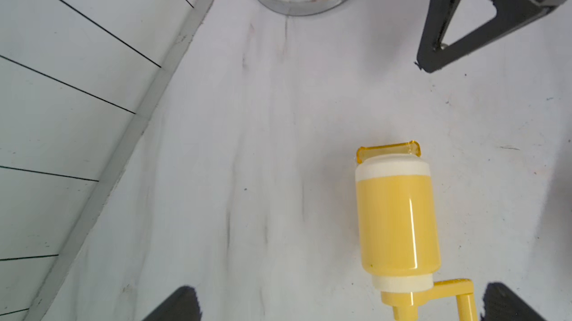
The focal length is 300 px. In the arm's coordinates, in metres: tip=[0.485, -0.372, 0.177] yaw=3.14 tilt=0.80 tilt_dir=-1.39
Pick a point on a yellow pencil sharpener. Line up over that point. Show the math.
Yellow pencil sharpener: at (401, 260)
Going straight down, the gripper lands at: (358, 256)
Offset right in the picture ≈ 0.029 m
Offset up in the picture ≈ 0.004 m
Picture right, in the arm's axes = (cos(yaw), sin(yaw)) = (cos(3.14), sin(3.14)) = (-1.000, 0.002)
Picture up, in the arm's axes = (-sin(yaw), cos(yaw)) = (-0.002, -1.000)
Move = offset right * picture right + offset up * picture up = 0.029 * (-1.000, 0.002) + 0.004 * (-0.002, -1.000) = (-0.029, -0.004) m
Goal = tip + move = (0.485, -0.372) + (-0.029, -0.004) = (0.456, -0.376) m
Distance to move = sqrt((-0.029)^2 + (-0.004)^2) = 0.029 m
Lined up to begin with (within 0.02 m)? 0.029 >= 0.02, so no
